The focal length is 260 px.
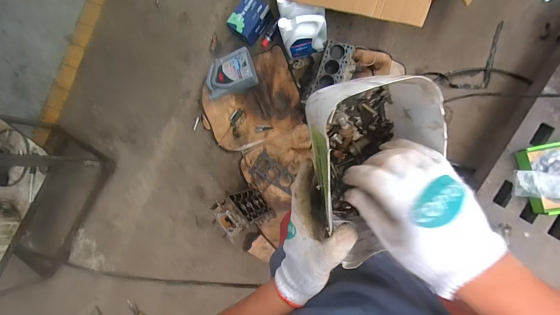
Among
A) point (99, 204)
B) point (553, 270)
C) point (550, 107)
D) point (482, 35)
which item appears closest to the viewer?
point (553, 270)

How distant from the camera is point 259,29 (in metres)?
1.438

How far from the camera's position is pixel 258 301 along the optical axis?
34.8cm

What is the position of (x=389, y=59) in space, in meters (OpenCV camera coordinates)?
(0.576, -0.515, 1.340)

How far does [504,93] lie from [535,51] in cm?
30.7

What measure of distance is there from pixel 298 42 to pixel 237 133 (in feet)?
1.916

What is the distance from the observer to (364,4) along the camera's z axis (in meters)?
1.124

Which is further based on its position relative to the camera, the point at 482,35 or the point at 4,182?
the point at 482,35

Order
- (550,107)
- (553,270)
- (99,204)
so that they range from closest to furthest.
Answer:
1. (553,270)
2. (550,107)
3. (99,204)

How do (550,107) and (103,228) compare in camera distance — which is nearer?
(550,107)

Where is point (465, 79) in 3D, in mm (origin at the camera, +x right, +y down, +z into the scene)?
(953, -402, 1313)

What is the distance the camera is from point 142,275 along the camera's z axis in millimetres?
1506

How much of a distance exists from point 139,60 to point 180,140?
541 mm

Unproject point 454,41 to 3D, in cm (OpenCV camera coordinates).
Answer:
(92.2, -61.0, 134.8)

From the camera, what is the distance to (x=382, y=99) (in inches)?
13.08

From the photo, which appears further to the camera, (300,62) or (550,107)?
(300,62)

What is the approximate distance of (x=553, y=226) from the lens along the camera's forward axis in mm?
989

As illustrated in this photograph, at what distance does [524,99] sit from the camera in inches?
44.48

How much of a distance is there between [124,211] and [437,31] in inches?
78.94

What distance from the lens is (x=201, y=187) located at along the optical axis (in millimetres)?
1487

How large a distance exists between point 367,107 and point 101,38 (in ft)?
6.050

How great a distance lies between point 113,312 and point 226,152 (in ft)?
3.872

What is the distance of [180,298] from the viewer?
1.484 m
